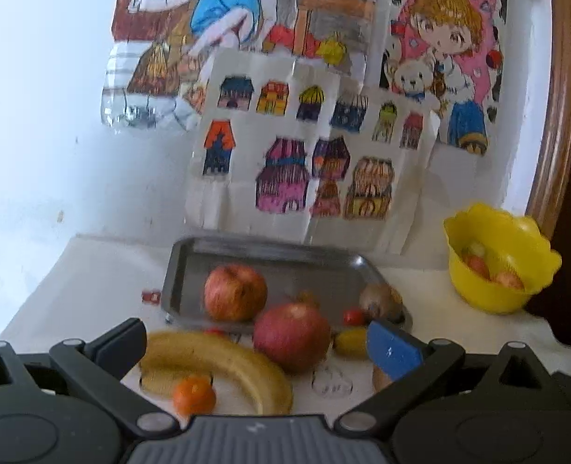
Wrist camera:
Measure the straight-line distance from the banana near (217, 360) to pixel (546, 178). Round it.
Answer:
It comes to 62 centimetres.
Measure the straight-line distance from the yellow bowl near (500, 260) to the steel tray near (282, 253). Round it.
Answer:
It comes to 43 centimetres.
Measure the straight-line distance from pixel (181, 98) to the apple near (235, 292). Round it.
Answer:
It comes to 28 centimetres.
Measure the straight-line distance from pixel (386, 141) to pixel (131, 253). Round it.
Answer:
It comes to 42 centimetres.
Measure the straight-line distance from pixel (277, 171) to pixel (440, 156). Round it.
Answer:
It comes to 29 centimetres.
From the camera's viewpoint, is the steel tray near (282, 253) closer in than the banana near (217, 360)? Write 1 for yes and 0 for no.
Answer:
0
